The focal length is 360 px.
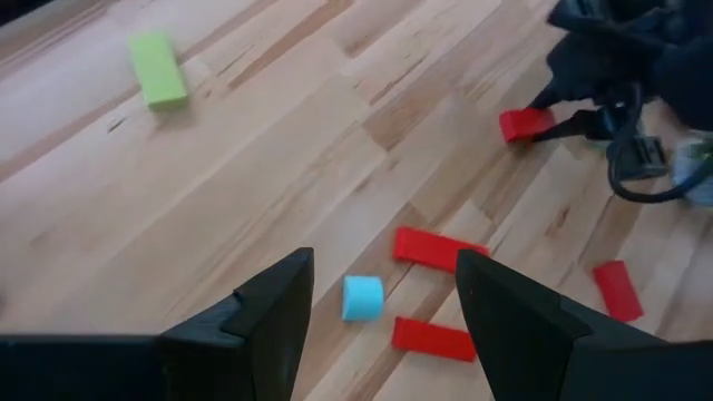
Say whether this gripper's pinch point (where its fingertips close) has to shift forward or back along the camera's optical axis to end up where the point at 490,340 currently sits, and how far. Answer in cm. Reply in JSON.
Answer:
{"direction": "back", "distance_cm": 2.3}

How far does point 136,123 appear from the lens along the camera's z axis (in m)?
0.281

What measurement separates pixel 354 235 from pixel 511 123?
20.7 centimetres

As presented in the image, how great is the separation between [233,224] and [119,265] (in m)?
0.083

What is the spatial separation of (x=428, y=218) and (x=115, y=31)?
1.016 ft

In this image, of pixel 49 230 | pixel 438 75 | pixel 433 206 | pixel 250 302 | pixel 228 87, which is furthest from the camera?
pixel 438 75

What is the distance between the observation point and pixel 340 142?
330 millimetres

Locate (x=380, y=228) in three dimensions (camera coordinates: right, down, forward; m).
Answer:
(0.019, 0.022, 0.325)

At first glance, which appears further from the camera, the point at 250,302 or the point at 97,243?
the point at 97,243

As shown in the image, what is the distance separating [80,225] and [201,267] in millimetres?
88

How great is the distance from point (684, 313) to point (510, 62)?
0.354 meters

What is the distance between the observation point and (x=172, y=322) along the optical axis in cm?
26.1

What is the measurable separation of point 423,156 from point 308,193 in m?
0.121

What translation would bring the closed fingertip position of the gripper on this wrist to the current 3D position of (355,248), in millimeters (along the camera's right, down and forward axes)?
(-13, 20, 205)

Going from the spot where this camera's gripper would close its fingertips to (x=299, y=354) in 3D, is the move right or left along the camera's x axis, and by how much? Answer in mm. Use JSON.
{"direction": "left", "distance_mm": 25}

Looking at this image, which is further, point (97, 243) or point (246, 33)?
point (246, 33)

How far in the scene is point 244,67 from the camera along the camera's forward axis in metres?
0.317

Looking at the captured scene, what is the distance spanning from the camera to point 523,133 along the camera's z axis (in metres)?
0.376

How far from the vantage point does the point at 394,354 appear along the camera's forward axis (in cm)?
30.6

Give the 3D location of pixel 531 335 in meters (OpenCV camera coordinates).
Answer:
(0.034, 0.026, 0.071)

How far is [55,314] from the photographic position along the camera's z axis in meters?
0.241

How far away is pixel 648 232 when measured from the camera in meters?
0.425

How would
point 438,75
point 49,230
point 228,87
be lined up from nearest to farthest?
1. point 49,230
2. point 228,87
3. point 438,75

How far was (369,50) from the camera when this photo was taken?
359 mm

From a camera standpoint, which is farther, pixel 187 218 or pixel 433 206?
pixel 433 206

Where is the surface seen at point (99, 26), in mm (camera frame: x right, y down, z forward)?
(-209, -143, 288)

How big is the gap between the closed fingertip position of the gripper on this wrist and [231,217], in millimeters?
211
